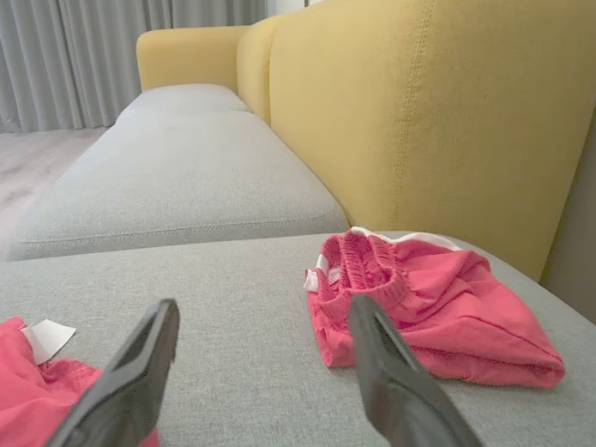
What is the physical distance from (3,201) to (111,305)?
1.870 metres

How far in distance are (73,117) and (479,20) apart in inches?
142.78

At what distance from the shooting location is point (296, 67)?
114.7cm

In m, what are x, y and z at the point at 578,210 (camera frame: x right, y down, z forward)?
(0.432, -0.018, 0.693)

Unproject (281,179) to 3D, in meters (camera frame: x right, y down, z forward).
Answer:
(-0.031, -0.077, 0.773)

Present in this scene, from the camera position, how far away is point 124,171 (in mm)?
790

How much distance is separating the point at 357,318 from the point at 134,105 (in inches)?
82.13

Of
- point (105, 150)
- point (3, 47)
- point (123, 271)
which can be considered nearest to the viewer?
point (123, 271)

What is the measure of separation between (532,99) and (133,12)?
135.72 inches

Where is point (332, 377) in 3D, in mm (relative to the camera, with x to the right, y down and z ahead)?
(23, 102, 272)

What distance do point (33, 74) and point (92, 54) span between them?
1.608 feet

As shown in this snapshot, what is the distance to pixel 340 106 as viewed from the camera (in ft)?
2.623

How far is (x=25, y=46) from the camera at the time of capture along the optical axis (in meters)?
3.208

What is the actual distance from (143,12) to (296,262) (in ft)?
11.610

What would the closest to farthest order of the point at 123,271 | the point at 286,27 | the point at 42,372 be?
the point at 42,372
the point at 123,271
the point at 286,27

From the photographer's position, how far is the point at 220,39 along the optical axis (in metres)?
2.637

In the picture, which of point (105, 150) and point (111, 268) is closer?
point (111, 268)

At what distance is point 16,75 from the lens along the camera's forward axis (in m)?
3.263

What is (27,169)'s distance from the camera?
2.267 meters

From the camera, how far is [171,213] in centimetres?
64.5

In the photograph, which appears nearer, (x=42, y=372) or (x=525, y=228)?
(x=42, y=372)

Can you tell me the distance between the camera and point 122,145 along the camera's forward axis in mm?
999

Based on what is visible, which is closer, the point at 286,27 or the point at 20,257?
the point at 20,257
